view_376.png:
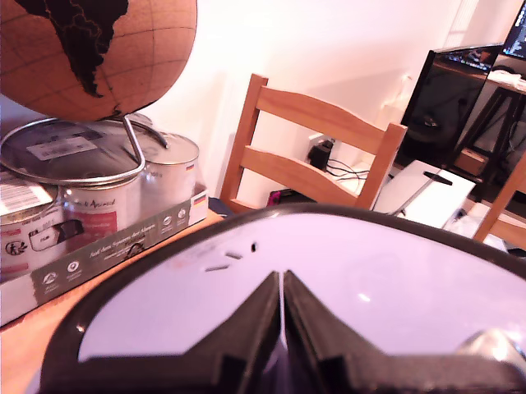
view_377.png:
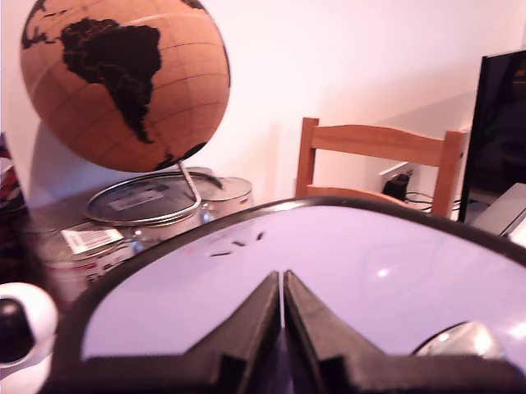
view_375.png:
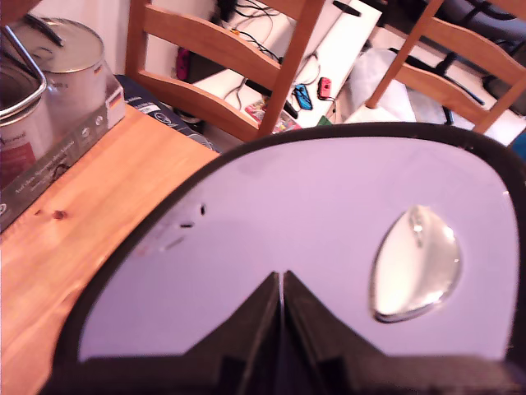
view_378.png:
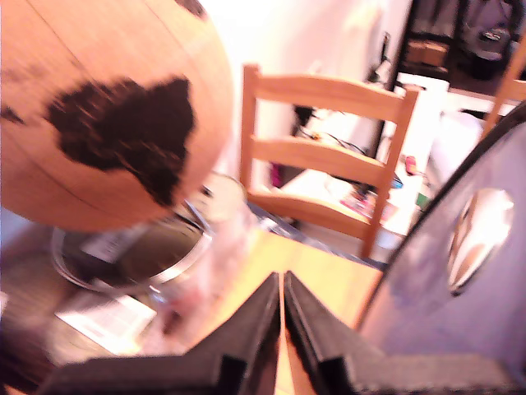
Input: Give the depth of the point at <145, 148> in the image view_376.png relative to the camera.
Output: 49.7 centimeters or so.
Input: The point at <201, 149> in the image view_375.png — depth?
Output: About 55.1 centimeters from the camera.
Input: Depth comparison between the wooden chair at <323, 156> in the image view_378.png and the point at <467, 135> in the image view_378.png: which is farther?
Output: My answer is the point at <467, 135> in the image view_378.png.
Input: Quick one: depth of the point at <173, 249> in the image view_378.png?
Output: 42.2 centimeters from the camera.
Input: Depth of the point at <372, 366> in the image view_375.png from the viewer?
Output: 5.5 centimeters, roughly.
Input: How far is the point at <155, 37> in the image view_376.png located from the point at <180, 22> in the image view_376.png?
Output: Around 3.4 centimeters.
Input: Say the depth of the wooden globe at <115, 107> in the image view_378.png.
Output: I'd estimate 24.0 centimeters.
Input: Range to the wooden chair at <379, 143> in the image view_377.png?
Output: I'd say 67.0 centimeters.
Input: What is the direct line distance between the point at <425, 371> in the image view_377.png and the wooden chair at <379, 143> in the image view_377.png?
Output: Close to 65.4 centimeters.
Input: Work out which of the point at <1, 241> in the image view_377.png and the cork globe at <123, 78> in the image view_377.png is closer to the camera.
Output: It looks like the cork globe at <123, 78> in the image view_377.png is nearer.
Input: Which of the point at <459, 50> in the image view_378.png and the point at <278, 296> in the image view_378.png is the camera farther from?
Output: The point at <459, 50> in the image view_378.png is more distant.
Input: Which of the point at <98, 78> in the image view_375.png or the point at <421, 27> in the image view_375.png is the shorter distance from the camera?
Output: The closer one is the point at <98, 78> in the image view_375.png.
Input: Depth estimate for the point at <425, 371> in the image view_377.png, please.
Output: 5.3 centimeters from the camera.
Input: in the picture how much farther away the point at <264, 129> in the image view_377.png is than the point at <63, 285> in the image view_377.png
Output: The point at <264, 129> in the image view_377.png is 43.8 centimeters farther back.
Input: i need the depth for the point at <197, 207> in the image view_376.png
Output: Depth: 55.3 centimeters.
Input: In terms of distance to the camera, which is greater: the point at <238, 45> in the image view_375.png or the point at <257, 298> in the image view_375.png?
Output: The point at <238, 45> in the image view_375.png is the more distant one.
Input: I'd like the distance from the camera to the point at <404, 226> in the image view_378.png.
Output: The depth is 106.8 centimeters.
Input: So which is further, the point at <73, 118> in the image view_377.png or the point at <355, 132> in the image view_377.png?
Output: The point at <355, 132> in the image view_377.png sits farther back.
